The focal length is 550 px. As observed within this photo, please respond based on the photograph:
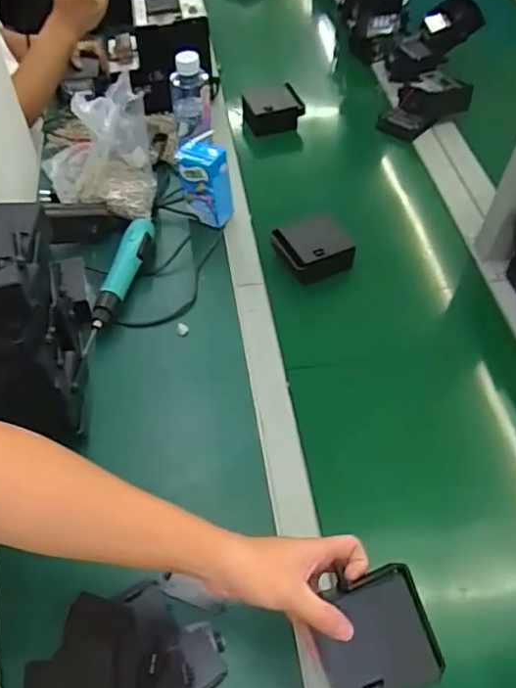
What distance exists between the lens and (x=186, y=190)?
0.853 meters

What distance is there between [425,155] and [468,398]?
0.501m

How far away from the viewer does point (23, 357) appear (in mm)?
483

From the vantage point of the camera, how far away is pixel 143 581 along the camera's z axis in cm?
52.1

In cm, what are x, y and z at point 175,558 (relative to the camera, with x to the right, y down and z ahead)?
(-6.4, 16.6, 40.0)

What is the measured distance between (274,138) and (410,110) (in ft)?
0.809

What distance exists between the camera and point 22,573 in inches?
19.94

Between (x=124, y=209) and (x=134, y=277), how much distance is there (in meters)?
0.114

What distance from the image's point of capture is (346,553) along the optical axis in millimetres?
444

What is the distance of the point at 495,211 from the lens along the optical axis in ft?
2.592

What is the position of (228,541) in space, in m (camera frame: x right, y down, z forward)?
(-0.024, 0.157, 0.415)

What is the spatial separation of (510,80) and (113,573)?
3.778 ft

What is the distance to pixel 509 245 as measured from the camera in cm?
78.6

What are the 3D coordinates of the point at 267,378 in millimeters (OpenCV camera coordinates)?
(10, 52, 743)

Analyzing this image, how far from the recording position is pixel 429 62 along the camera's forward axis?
112.2 centimetres

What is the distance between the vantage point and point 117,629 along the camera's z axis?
0.493 m
